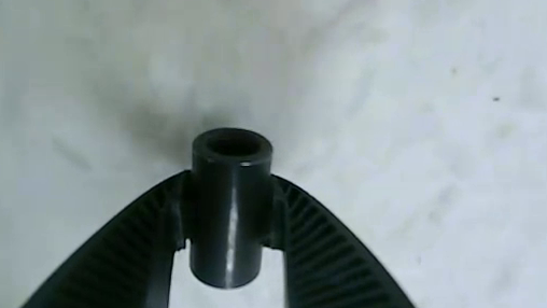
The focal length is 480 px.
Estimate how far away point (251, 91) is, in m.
0.126
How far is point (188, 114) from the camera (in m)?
0.130
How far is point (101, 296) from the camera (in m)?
0.086
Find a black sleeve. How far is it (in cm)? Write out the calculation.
Position in the image: (233, 217)
Opposite edges: (224, 287), (233, 128)
Apparent span = √((233 − 224)² + (287 − 128)²) = 159 px
Actual span ≈ 4.0 cm
Distance = focal length × actual span ÷ apparent span = 480 × 4.0 ÷ 159 = 12.1 cm
